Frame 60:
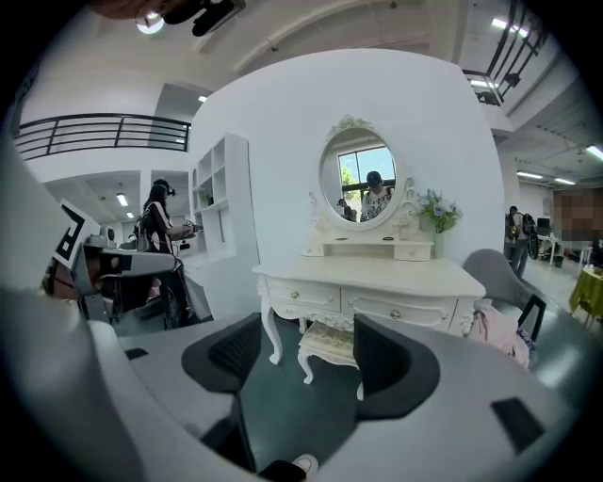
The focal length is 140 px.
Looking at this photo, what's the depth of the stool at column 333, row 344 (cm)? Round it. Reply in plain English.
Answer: I'd say 59 centimetres.
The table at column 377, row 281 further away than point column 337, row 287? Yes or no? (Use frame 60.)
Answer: no
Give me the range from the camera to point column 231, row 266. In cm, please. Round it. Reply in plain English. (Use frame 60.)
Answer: I'd say 123 centimetres.
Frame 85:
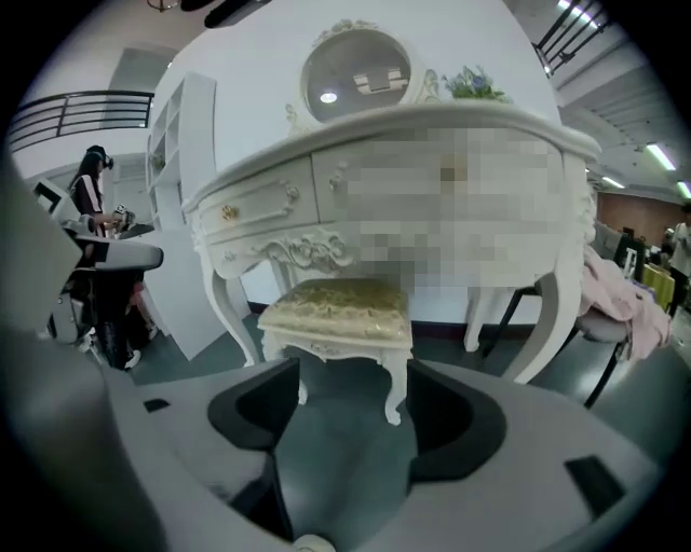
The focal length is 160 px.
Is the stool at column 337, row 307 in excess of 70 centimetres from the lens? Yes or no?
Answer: no
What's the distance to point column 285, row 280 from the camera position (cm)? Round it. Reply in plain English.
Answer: That's 84 centimetres.
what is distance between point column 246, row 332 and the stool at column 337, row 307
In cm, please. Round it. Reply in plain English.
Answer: Estimated: 51 centimetres.
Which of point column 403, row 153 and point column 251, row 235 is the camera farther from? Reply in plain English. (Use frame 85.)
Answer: Point column 251, row 235 is the more distant one.
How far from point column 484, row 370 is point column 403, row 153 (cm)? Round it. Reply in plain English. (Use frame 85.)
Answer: Approximately 86 centimetres.
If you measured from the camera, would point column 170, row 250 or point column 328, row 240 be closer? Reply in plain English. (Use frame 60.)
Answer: Pretty sure it's point column 328, row 240.
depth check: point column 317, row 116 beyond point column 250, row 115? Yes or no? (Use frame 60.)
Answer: no
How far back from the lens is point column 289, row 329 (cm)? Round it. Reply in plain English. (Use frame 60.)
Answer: Roughly 129 centimetres.
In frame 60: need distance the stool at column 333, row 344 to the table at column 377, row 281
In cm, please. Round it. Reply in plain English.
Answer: approx 39 centimetres
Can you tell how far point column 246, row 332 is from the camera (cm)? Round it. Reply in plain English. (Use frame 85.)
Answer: The depth is 61 centimetres.
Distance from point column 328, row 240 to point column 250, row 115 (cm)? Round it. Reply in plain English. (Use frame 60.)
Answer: Around 156 centimetres.
